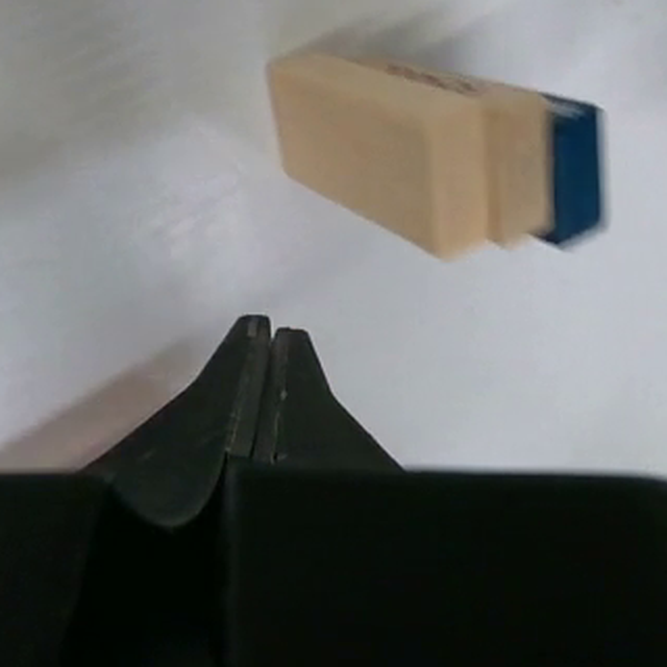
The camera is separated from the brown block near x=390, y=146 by 16.3 cm.
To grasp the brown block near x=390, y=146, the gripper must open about 3.1 cm.
